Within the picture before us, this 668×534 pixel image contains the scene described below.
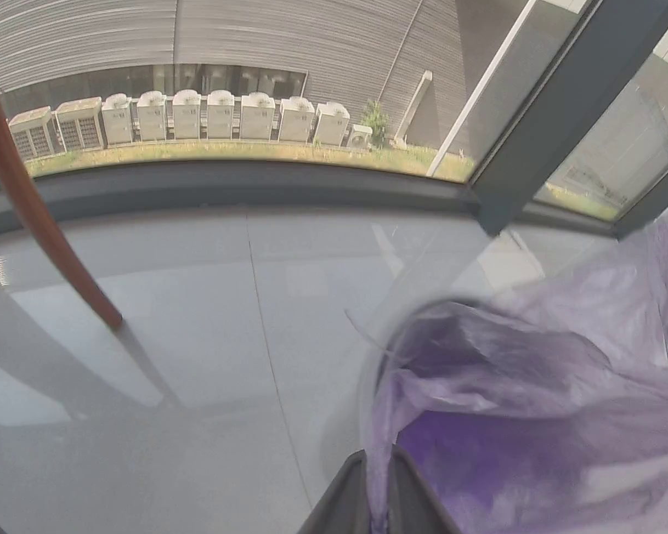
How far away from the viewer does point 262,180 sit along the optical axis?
1.821ft

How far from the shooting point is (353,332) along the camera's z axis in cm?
45.0

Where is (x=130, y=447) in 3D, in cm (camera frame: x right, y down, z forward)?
(-25.8, 20.9, 26.8)

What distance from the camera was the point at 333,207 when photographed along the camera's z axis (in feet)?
2.085

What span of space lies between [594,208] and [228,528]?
5.993 ft

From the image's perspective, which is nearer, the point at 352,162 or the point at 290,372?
the point at 290,372

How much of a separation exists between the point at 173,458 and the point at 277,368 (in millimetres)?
181

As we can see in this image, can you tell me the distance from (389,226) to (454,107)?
0.332 meters

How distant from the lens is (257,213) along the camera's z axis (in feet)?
1.857

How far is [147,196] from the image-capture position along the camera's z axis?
0.480 m

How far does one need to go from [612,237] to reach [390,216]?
67.45 inches

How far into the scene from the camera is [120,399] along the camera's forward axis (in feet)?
0.985

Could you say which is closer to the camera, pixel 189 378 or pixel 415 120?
pixel 189 378

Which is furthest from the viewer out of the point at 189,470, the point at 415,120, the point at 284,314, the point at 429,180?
the point at 429,180

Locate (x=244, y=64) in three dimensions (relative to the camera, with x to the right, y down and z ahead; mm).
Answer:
(-162, -356, 444)

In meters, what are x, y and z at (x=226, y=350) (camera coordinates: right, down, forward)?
(-0.154, 0.114, 0.382)

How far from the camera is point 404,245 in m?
0.619

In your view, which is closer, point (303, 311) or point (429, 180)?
point (303, 311)

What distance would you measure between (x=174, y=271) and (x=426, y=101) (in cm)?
61.3

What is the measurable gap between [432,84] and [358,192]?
0.293m

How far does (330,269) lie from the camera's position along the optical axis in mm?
523

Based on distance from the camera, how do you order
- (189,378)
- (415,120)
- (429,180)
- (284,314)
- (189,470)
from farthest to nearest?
(429,180), (415,120), (284,314), (189,378), (189,470)

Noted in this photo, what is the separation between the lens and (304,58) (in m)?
0.462
